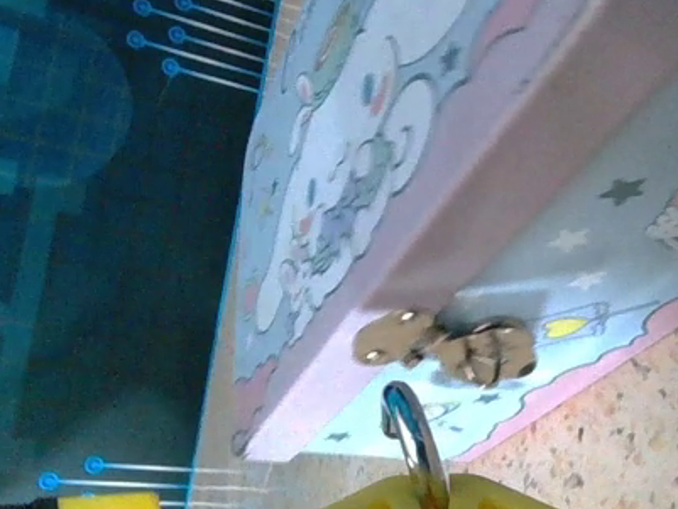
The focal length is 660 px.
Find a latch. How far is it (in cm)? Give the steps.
Pixel: (486, 355)
Opposite edges: (356, 339), (534, 356)
Span in the image = √((534 − 356)² + (356 − 339)²) = 179 px
Physical span ≈ 3.8 cm
Depth = focal length × physical span ÷ span in the image = 660 × 3.8 ÷ 179 = 14.0 cm
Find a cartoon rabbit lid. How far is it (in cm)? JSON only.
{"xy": [411, 144], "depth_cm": 11.0}
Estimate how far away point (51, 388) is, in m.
0.667
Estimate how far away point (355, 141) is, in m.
0.138
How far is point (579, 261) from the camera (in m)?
0.118
